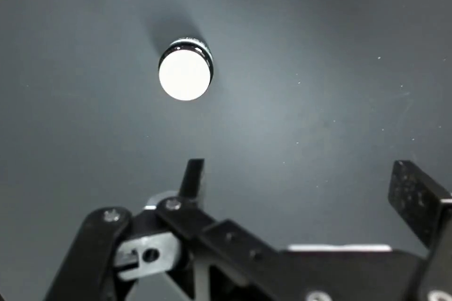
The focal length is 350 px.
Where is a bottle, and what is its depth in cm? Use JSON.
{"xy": [185, 75], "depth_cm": 37.3}
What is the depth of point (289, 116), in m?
0.525
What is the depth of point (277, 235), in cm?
59.9
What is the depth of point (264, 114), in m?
0.520
